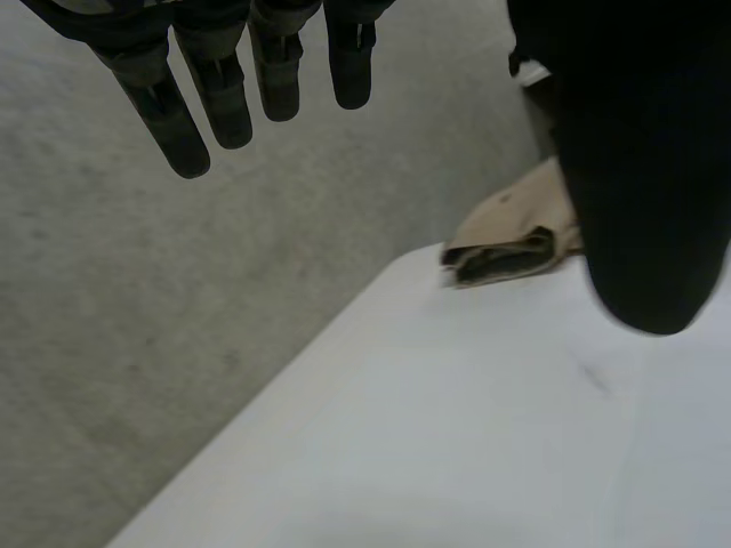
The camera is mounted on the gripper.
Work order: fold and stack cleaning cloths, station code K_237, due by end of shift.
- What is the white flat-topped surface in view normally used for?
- Putting things on
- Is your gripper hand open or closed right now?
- It is open
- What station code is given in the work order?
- K_237
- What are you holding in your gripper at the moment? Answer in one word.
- Nothing
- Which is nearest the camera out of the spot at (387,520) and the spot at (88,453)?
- The spot at (387,520).
